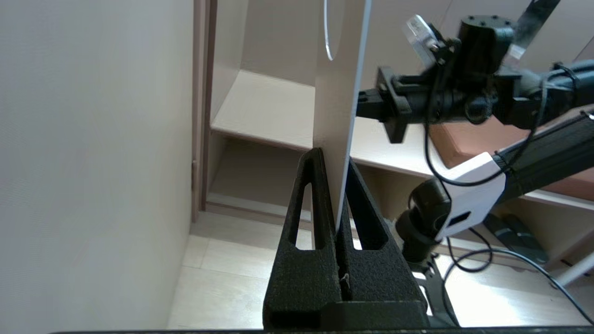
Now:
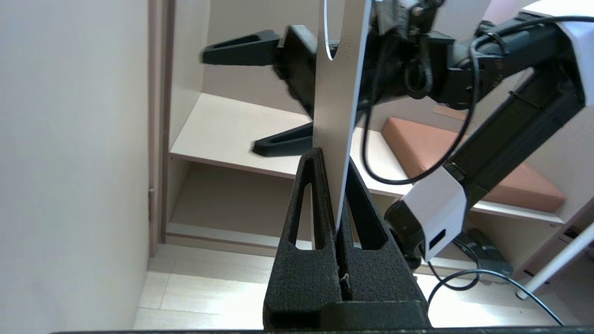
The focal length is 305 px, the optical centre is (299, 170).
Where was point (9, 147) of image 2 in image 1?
[91, 124]
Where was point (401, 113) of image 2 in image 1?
hidden
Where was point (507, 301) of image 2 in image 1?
[539, 289]
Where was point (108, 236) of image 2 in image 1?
[159, 201]
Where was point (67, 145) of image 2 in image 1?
[130, 122]
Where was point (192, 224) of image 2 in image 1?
[229, 194]
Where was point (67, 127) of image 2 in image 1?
[130, 106]
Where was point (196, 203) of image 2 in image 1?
[234, 175]
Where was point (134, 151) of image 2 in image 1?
[180, 126]
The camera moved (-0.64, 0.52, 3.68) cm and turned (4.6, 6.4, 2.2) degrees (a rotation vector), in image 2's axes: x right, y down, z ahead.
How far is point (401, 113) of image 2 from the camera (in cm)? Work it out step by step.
Same point in image 1: hidden, so can't triangulate
Estimated depth ≈ 128.2 cm
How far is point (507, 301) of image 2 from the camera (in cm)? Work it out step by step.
Same point in image 1: (539, 289)
Lens distortion: small
Without the rotation = (539, 289) rotated by (-4.6, -6.4, -2.2) degrees = (499, 299)
Parallax in x = 499 - 507 = -8 px, too small to triangulate
Estimated depth ≈ 128.0 cm
